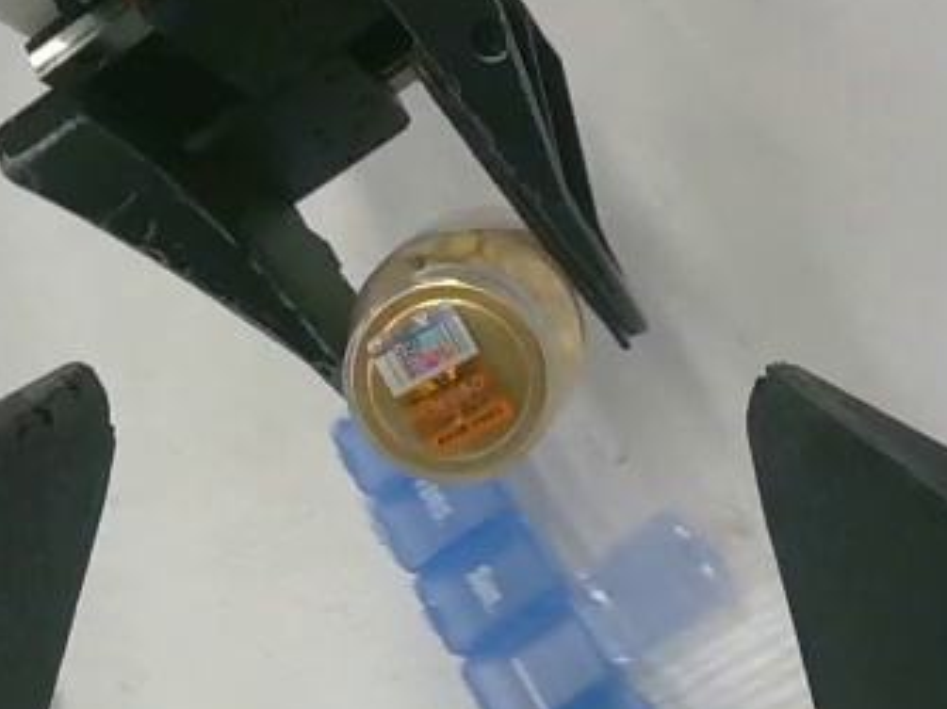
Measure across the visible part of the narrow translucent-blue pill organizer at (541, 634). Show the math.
True size ≈ 7.9 cm
Edges: (472, 693), (707, 563)
Apparent size = √((707 - 472)² + (693 - 563)²) = 269 px
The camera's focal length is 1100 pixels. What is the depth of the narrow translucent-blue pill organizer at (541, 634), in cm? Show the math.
Distance = focal length · true size / apparent size = 1100 · 7.9 / 269 = 32.3 cm
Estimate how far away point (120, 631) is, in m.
0.39
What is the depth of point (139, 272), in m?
0.44
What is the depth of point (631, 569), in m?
0.34
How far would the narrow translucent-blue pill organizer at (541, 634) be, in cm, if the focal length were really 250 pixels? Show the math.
Distance = focal length · true size / apparent size = 250 · 7.9 / 269 = 7.3 cm
